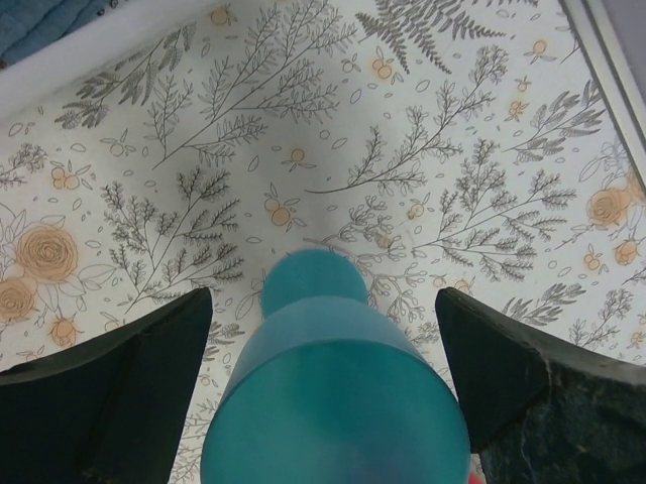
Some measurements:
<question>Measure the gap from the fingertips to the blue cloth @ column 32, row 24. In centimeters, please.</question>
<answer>about 22.6 centimeters</answer>
